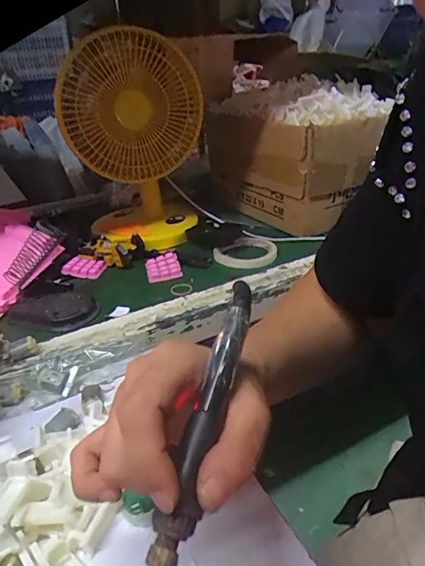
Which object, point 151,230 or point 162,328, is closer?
point 162,328

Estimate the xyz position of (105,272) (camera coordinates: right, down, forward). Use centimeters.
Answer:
(-16.4, -1.6, 66.9)

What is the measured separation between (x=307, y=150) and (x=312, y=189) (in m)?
0.063

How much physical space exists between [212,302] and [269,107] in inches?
14.16

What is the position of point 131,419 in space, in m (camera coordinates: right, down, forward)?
(-0.035, 0.058, 0.185)

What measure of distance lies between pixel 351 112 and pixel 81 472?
0.656m

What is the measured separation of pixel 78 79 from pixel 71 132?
0.095m

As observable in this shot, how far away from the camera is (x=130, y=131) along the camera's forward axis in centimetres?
67.4

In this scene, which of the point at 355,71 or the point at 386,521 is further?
the point at 355,71

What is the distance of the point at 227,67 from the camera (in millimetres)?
2001

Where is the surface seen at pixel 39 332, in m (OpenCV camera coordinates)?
(-0.207, 0.059, 0.521)

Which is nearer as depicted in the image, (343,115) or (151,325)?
(151,325)

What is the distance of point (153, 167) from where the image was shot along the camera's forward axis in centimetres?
69.9

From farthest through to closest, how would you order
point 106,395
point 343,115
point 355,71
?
point 355,71 > point 343,115 > point 106,395

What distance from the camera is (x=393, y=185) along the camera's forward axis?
10.92 inches

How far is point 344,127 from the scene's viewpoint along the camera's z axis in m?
0.676

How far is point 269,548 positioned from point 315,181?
536 mm

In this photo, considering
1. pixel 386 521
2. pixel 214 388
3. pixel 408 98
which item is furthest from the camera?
pixel 386 521

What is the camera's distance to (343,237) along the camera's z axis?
0.381 meters

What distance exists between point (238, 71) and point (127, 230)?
5.210ft

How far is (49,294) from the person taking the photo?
1.939ft

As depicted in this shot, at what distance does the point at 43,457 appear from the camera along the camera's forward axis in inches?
13.71

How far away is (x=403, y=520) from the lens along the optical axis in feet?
1.167
